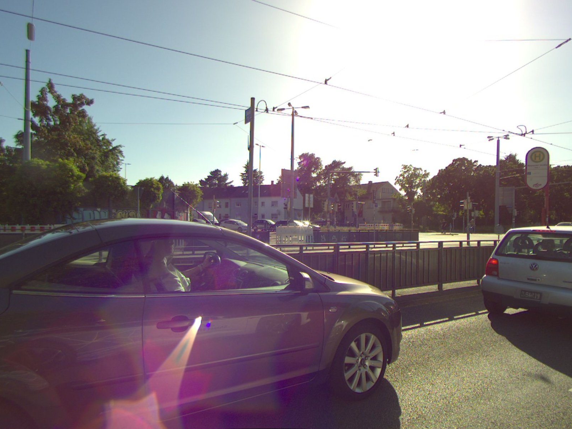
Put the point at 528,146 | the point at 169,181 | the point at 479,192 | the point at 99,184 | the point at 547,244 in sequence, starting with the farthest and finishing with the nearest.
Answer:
the point at 479,192, the point at 169,181, the point at 99,184, the point at 528,146, the point at 547,244

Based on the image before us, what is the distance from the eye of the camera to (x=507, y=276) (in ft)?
18.3

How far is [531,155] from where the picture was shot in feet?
34.5

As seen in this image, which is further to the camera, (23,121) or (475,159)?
(475,159)

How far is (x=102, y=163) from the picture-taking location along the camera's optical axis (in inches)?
1749

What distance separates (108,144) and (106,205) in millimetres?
28853

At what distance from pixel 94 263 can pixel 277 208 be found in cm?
7547

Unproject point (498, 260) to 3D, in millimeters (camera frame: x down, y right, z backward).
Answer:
(709, 3362, -5762)

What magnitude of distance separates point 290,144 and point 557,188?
65478 mm

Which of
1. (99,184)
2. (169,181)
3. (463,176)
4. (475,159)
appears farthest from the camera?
(475,159)

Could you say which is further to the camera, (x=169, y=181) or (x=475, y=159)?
(x=475, y=159)

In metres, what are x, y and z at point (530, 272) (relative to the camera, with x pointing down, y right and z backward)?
(0.82, 3.59, -5.36)

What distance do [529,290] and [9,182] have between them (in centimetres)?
2244

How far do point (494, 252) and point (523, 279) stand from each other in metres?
0.67

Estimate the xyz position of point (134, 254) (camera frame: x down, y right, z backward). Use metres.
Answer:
(0.32, -1.27, -2.89)

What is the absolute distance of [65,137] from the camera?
24.2 m

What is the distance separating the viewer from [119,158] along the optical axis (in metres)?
49.8

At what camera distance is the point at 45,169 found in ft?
61.7

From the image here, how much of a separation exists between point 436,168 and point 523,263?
7134 cm

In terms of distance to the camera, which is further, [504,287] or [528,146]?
[528,146]

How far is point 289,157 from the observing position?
3489 cm

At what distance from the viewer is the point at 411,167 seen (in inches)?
3021

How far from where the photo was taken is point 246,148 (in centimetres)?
509
